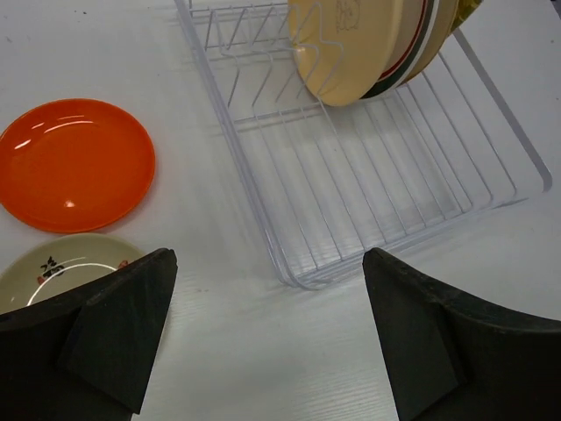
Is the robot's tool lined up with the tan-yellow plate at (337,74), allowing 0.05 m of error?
Nope

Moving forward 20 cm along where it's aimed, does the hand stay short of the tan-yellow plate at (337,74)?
Yep

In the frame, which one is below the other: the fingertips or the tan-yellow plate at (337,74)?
The fingertips

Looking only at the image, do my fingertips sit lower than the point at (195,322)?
Nope

